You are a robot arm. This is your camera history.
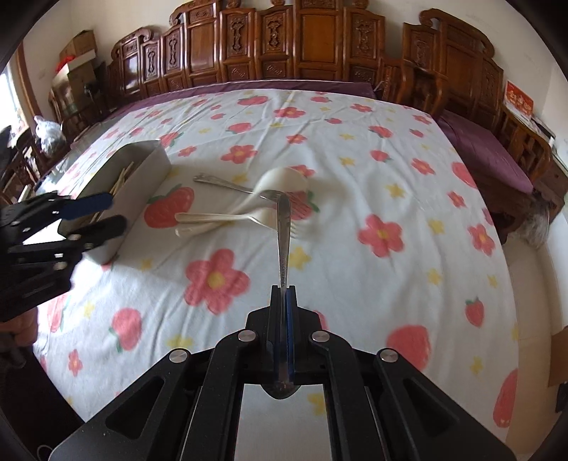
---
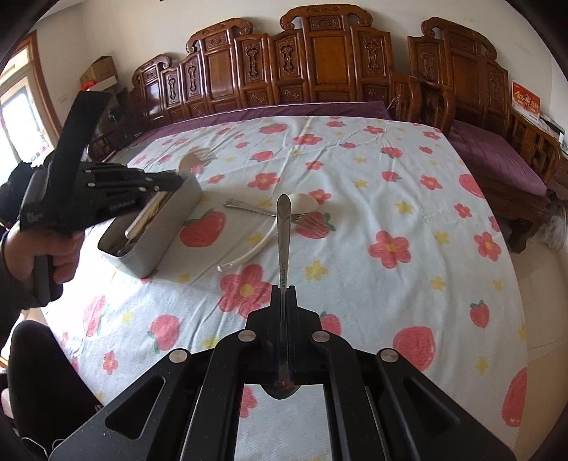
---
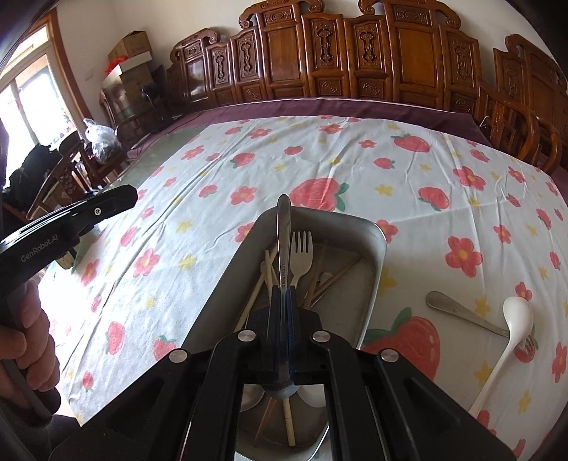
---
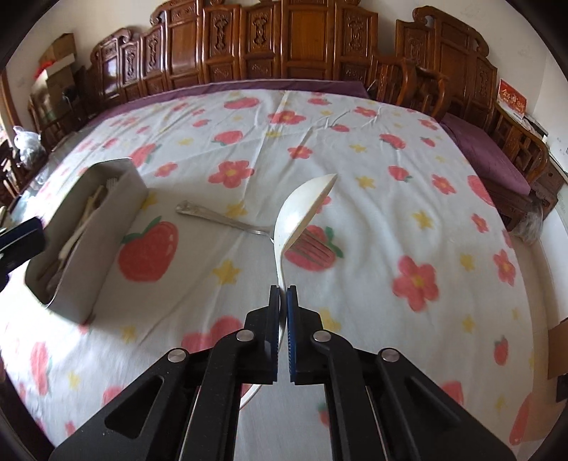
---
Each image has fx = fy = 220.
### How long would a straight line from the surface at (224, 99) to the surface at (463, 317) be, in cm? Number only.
60.0

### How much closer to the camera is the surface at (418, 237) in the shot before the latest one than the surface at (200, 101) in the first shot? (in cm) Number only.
30.3

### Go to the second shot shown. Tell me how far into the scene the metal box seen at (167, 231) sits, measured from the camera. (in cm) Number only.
30.8

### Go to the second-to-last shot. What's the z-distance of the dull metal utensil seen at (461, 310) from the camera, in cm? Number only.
15.3

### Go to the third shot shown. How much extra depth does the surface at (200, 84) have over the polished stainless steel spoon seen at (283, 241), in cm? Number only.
106.6

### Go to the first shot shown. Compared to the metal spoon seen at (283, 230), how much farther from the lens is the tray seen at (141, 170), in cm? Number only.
10.6

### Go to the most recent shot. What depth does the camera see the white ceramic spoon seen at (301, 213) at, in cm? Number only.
12.6

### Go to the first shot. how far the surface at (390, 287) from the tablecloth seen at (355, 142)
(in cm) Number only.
26.0

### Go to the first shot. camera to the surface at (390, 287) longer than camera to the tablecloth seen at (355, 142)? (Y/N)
N

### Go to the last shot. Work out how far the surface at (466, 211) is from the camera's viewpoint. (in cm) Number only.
22.6

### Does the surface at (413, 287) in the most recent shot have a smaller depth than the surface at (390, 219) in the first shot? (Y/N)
Y

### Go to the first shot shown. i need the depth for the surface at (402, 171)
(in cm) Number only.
28.9

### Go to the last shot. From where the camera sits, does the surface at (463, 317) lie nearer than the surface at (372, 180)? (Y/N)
Y

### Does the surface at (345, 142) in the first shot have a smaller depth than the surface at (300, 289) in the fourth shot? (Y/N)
N

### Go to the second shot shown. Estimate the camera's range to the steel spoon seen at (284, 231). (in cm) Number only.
13.9

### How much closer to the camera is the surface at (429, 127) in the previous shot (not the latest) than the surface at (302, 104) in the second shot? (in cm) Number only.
43.7

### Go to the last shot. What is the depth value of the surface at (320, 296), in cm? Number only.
17.2

